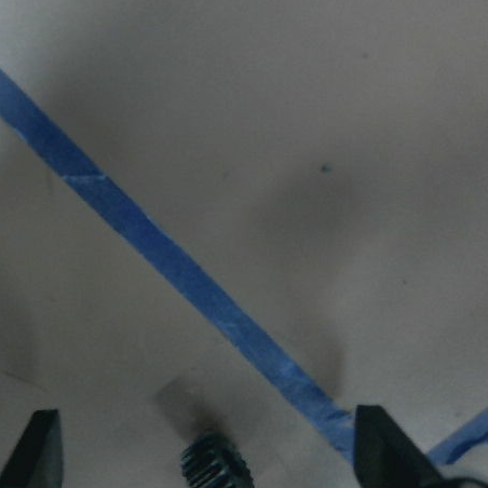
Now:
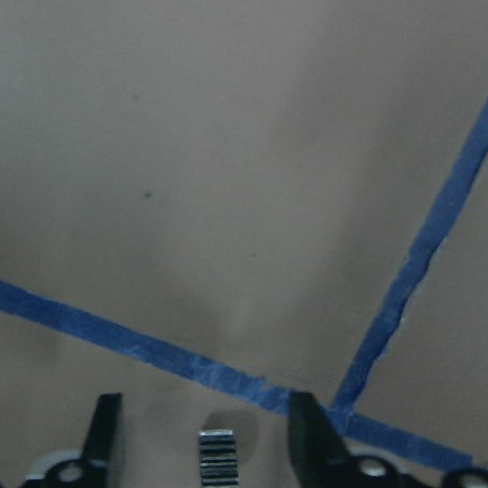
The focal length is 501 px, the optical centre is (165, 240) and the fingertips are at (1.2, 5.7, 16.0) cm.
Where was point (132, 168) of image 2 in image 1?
[324, 134]
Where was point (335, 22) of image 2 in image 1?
out of view
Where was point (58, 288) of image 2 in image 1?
[180, 227]
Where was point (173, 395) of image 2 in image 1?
[245, 390]
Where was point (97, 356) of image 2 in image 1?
[187, 316]
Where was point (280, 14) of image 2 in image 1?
out of view
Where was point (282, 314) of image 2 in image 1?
[401, 358]
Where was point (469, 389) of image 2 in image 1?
out of view
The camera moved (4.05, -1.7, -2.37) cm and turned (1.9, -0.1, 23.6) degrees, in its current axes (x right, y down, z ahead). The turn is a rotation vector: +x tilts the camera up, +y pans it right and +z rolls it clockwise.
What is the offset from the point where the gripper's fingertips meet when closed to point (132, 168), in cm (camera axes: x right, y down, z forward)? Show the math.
Same point in image 1: (324, 134)
Lens distortion: small
With the camera's turn undone = (324, 134) rotated by (-1.9, 0.1, -23.6) degrees = (272, 96)
Shift in x = 272 - 132 = 140 px
Pixels from centre = 272 - 165 = 107 px
Depth = (focal length · move right - pixels from centre · move ahead) / shift = (501 · 4.05 - 107 · (-2.37)) / 140 = (2029.05 - (-253.59)) / 140 = 2282.64 / 140 = 16.3 cm
Right of the camera = (x - centre x) · depth / focal length = (132 - 165) · 16.3 / 501 = -1.1 cm
Down from the camera = (y - centre y) · depth / focal length = (168 - 240) · 16.3 / 501 = -2.3 cm
From the fingertips = (right, down, depth) - fingertips = (-1.1, -2.3, 16.3) - (1.2, 5.7, 16.0) = (-2.3, -8.0, 0.3) cm
Between the fingers? no
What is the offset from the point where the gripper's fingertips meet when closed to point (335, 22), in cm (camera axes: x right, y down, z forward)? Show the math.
Same point in image 1: out of view, so can't triangulate
Estimated depth ≈ 15.6 cm
Right of the camera = (x - centre x) · depth / focal length = (335 - 165) · 15.6 / 501 = 5.3 cm
Down from the camera = (y - centre y) · depth / focal length = (22 - 240) · 15.6 / 501 = -6.8 cm
From the fingertips = (right, down, depth) - fingertips = (5.3, -6.8, 15.6) - (1.2, 5.7, 16.0) = (4.1, -12.5, -0.4) cm
Between the fingers? no
